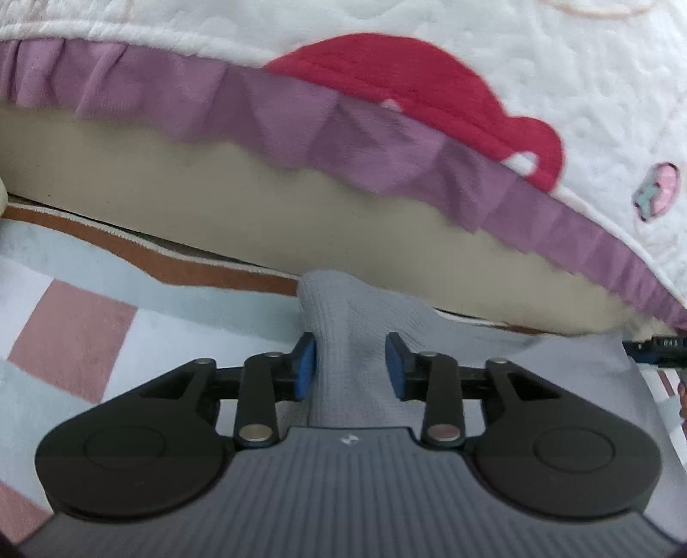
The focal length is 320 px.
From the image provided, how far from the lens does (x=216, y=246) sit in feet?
0.673

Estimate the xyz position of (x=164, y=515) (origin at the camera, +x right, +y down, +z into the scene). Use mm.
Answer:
(-30, 40, 34)

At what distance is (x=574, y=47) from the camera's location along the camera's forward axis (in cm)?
12.7

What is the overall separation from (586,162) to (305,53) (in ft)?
0.658

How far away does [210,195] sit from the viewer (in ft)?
0.604

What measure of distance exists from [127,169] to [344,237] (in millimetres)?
154

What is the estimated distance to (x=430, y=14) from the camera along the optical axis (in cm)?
12.4

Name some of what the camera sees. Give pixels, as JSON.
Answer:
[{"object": "grey knit garment", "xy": [335, 309]}, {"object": "rug", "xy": [72, 326]}]

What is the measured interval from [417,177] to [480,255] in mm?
82

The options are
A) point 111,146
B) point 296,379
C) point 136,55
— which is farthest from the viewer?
point 111,146

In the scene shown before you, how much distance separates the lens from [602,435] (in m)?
0.047

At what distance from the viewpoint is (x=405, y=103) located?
0.514ft

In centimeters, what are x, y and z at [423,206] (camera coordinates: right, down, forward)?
(4.7, -4.0, 19.9)

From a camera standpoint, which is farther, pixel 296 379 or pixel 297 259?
pixel 297 259

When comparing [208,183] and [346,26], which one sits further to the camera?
[208,183]

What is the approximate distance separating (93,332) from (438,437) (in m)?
0.166

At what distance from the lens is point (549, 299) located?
263 mm

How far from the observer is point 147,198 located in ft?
0.583
